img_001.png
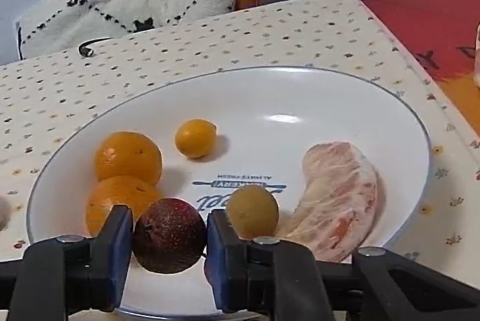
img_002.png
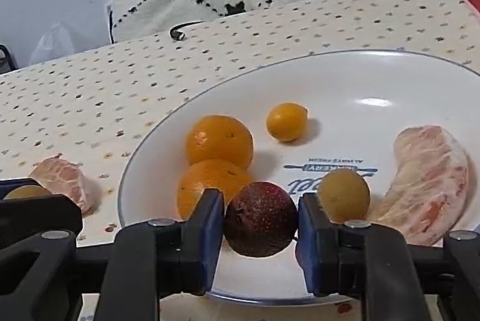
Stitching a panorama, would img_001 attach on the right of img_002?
yes
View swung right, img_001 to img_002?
no
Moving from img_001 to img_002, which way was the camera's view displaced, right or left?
left
